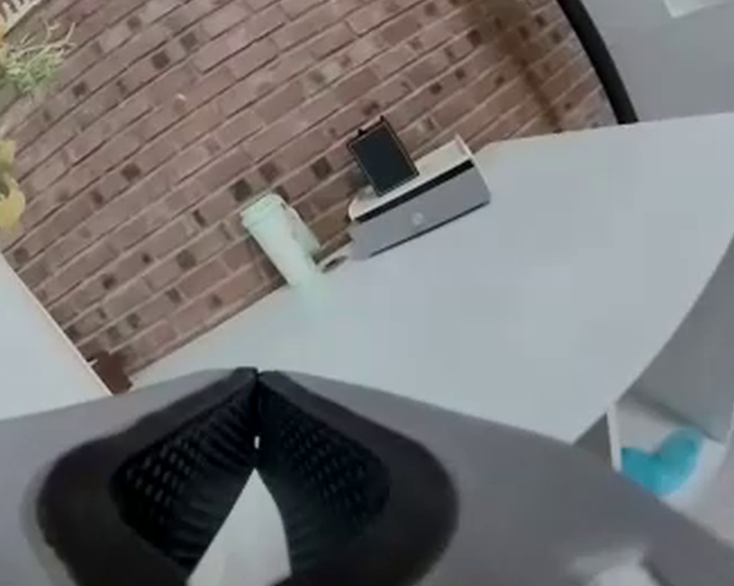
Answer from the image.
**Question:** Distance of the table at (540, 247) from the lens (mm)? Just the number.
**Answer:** 411

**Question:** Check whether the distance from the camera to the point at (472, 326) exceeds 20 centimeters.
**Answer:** Yes

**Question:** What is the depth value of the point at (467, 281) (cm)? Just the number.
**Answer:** 44.1

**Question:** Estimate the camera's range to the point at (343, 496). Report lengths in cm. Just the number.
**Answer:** 8.3

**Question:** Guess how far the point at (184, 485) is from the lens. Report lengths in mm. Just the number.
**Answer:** 75

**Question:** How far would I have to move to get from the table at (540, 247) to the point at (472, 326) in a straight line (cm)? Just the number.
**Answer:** 13.1

